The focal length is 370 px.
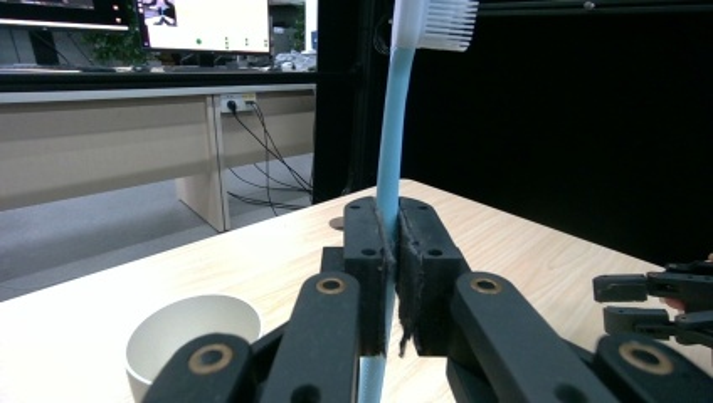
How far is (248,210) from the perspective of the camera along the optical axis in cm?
200.4

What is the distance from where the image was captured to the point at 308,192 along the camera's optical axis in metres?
2.08

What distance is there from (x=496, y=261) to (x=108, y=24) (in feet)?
6.25

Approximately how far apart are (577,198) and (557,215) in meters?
0.08

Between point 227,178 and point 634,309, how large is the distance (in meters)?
2.16

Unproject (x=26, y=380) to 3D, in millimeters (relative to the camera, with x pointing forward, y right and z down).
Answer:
(288, -262, 142)

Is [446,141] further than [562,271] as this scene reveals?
Yes

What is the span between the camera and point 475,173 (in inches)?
49.96

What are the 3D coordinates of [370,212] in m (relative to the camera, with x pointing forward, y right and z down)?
(0.111, 0.004, 0.003)

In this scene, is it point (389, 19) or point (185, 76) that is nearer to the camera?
point (185, 76)

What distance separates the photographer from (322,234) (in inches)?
20.83

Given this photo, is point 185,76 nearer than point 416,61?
Yes

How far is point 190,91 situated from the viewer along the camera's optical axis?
1.32 metres

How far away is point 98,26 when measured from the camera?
1581 millimetres

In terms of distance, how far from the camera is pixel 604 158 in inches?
38.36

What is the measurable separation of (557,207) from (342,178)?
0.88 metres

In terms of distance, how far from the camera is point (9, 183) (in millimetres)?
1263

